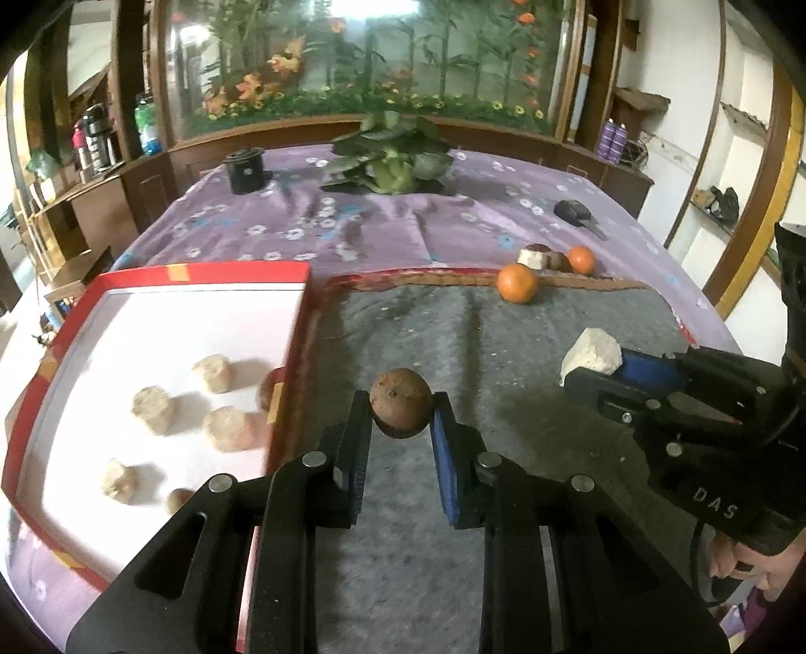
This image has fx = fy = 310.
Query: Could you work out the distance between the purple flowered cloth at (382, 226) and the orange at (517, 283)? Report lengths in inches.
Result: around 6.7 inches
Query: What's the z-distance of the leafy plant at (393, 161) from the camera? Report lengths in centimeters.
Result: around 35.8 centimeters
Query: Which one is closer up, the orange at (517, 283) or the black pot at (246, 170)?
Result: the orange
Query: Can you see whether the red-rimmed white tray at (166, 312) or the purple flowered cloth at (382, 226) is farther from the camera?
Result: the purple flowered cloth
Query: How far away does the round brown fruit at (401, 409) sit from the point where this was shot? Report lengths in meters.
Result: around 0.102 meters
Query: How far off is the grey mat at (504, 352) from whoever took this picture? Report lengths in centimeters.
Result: around 21.5 centimeters
